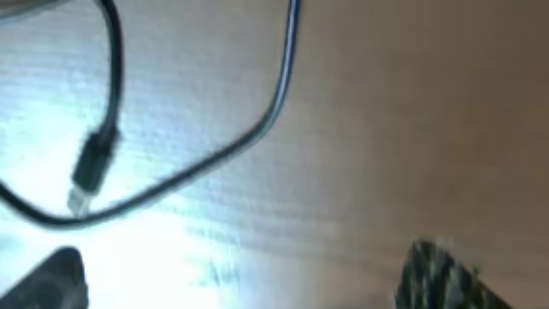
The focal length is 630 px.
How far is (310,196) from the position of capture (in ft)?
0.986

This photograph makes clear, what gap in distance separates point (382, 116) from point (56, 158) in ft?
0.498

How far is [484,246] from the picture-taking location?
0.315 metres

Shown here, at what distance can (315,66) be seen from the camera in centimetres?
27.8

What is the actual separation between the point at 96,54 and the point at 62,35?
0.017 m

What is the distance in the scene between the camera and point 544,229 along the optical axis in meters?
0.313

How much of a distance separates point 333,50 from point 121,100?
9.7 centimetres

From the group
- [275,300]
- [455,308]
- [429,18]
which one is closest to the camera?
[455,308]

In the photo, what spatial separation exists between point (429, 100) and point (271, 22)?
80mm

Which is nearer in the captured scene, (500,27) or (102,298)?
(500,27)

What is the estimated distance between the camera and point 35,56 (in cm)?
26.8

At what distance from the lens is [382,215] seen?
1.004ft

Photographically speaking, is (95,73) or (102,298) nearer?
(95,73)

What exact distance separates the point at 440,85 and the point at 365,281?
0.340 ft

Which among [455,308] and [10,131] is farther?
[10,131]

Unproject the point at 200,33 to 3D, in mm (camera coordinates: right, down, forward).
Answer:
(-33, -53, 269)

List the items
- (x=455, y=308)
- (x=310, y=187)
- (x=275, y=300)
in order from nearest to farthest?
(x=455, y=308), (x=310, y=187), (x=275, y=300)

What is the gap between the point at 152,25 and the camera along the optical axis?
0.875ft

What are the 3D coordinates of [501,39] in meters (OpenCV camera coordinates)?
(0.100, -0.051, 0.278)

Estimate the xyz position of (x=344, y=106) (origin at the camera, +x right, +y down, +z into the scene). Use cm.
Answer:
(3.1, -2.2, 28.5)

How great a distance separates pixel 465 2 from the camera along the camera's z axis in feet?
0.889

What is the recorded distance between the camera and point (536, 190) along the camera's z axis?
0.306m

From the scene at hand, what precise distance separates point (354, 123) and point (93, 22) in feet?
0.413
